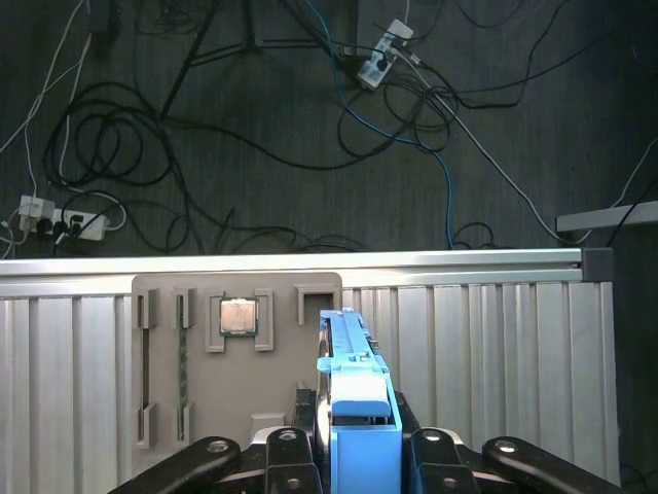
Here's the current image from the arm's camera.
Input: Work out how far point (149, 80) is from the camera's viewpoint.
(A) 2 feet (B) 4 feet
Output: (B)
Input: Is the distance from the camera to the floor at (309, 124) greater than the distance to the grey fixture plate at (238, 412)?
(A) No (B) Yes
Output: (B)
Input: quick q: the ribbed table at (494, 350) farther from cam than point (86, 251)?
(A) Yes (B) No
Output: (B)
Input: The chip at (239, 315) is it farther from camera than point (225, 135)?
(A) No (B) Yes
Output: (A)
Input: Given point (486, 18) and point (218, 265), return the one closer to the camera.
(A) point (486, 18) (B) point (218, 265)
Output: (B)
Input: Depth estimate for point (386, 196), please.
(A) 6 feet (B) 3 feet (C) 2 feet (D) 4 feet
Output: (D)
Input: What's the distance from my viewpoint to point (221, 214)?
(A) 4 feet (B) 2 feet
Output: (A)
